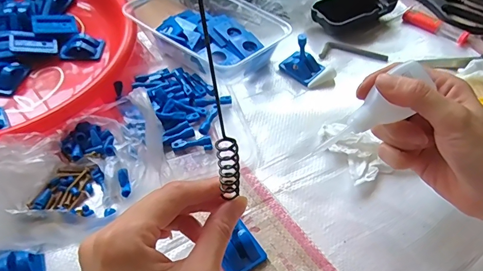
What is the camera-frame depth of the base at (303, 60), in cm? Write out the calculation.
Edge pixels: (305, 35), (280, 71)
Real size parallel to the image plane ~ 4.8 cm
Size in pixels = sqrt((305 - 280)**2 + (71 - 35)**2) = 44 px
Focal length ~ 390 px
Depth = focal length * real size / size in pixels = 390 * 4.8 / 44 = 42.5 cm
